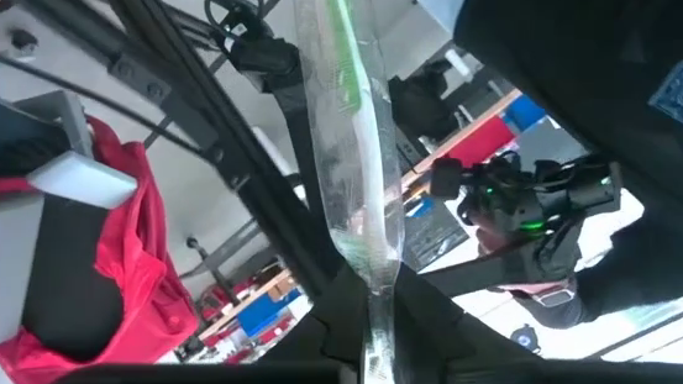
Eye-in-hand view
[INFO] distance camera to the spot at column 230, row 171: 27.0 cm
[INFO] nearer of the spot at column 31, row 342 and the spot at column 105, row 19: the spot at column 105, row 19
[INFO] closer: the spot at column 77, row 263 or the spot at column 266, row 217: the spot at column 266, row 217
